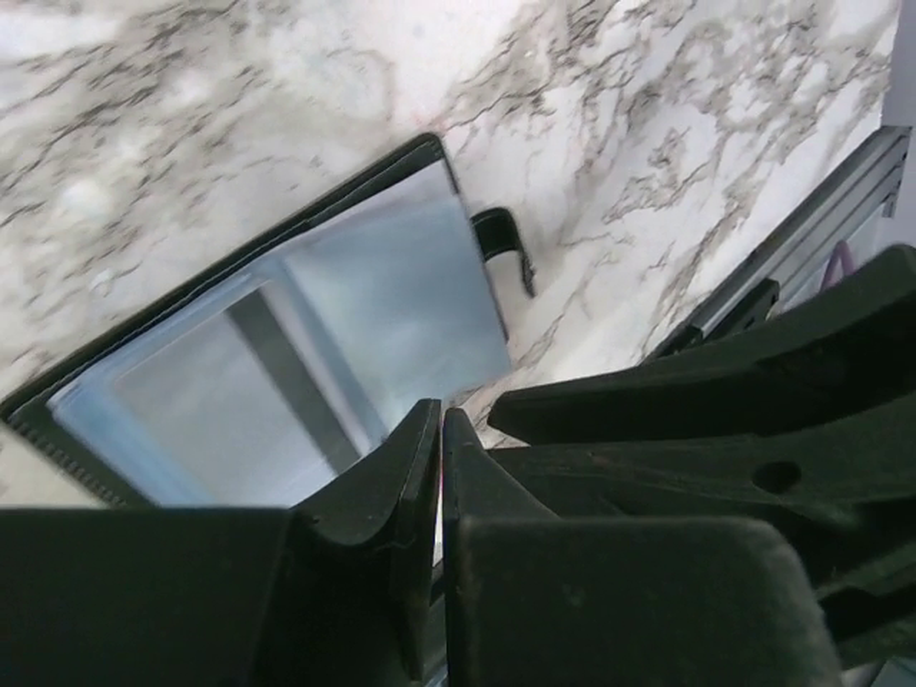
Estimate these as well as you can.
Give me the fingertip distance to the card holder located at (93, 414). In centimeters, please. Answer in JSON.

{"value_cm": 9.7}

